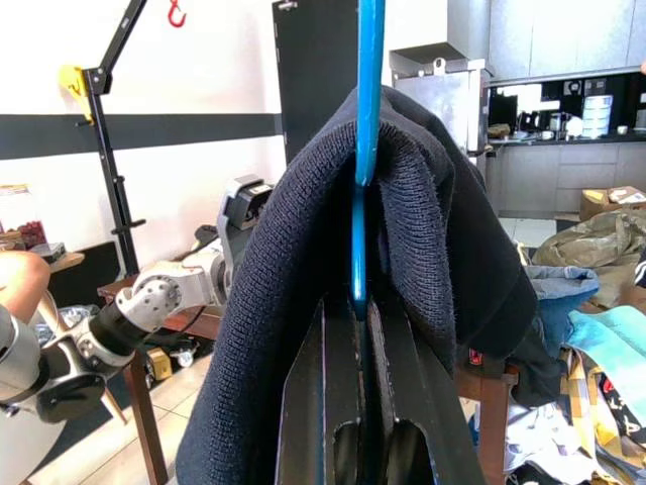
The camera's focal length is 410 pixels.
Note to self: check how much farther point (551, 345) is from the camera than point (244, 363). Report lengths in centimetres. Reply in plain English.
That's about 61.2 centimeters.
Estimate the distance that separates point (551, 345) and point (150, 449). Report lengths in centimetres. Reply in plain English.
Close to 98.6 centimeters.
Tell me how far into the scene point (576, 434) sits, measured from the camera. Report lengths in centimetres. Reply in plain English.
Its depth is about 71.5 centimeters.
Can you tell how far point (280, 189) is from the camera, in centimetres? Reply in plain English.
The depth is 8.6 centimeters.
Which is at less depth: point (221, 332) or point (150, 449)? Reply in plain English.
Point (221, 332) is nearer.
